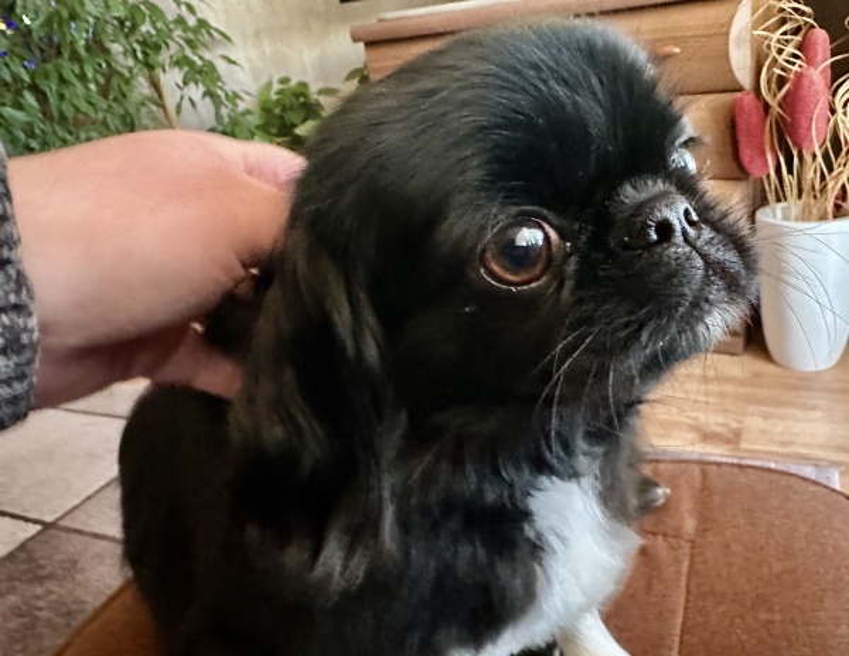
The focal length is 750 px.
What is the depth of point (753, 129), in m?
0.537
